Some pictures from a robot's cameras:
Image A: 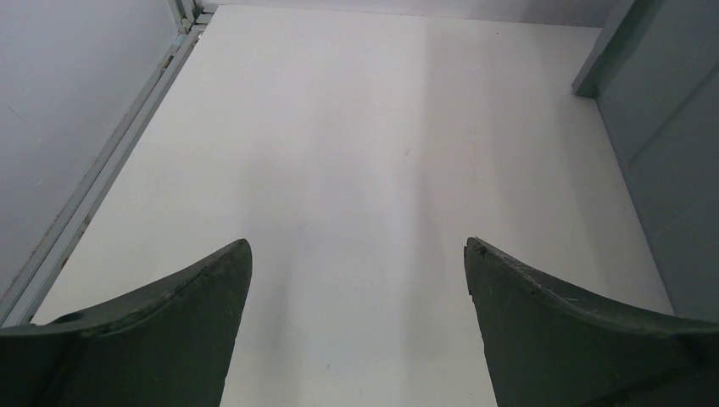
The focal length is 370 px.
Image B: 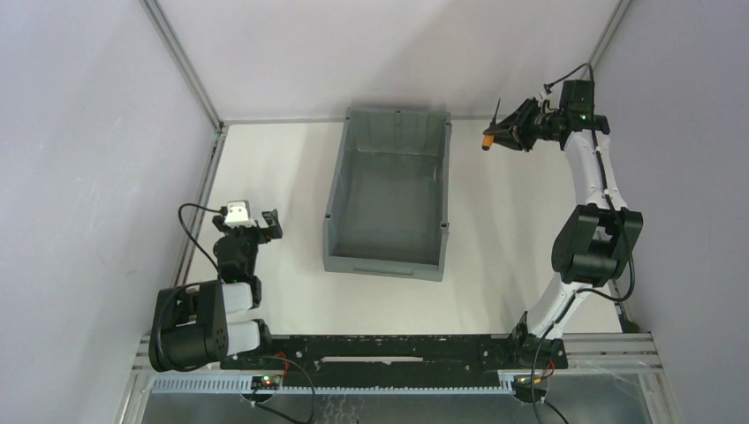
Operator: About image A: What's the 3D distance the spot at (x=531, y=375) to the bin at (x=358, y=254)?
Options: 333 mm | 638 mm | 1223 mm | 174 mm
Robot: 174 mm
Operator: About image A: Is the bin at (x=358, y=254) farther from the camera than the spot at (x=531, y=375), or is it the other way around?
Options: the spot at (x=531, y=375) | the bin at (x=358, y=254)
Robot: the bin at (x=358, y=254)
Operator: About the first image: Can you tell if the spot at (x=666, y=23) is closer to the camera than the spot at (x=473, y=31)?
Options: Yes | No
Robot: Yes
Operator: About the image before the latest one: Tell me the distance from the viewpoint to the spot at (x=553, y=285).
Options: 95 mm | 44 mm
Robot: 95 mm
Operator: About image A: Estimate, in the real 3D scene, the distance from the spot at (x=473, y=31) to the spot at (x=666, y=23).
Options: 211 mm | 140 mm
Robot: 211 mm
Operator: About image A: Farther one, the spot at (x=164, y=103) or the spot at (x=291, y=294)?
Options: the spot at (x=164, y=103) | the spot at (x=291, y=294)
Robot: the spot at (x=164, y=103)
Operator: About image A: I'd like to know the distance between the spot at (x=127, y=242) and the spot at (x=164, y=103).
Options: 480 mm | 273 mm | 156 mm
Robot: 156 mm
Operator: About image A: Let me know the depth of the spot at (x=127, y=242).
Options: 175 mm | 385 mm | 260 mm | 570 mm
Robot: 260 mm
